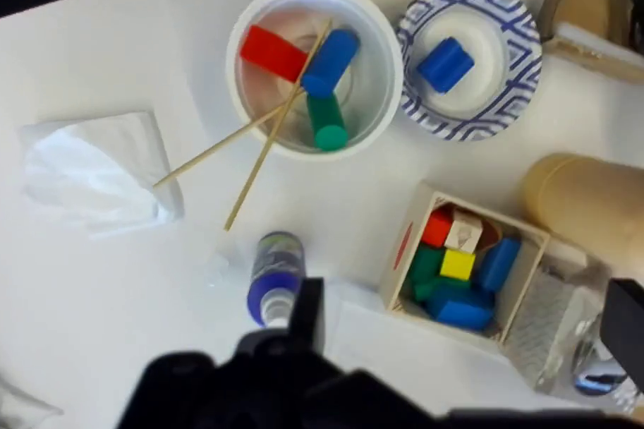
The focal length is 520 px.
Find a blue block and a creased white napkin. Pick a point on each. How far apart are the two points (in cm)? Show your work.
Blue block: pixel (444, 63), depth ≈ 49.9 cm
Creased white napkin: pixel (96, 171), depth ≈ 48.4 cm
Gap in the image plane ≈ 34.4 cm
Depth gap = 49.9 - 48.4 = 1.5 cm
Straight-line distance = sqrt(gap in the image plane^2 + depth gap^2) = sqrt(34.4^2 + 1.5^2) = 34.4 cm
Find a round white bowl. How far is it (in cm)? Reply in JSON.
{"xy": [377, 82], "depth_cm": 49.0}
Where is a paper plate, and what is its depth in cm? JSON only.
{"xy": [518, 82], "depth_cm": 52.0}
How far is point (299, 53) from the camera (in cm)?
46.1
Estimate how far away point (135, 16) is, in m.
0.472
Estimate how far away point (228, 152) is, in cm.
51.5
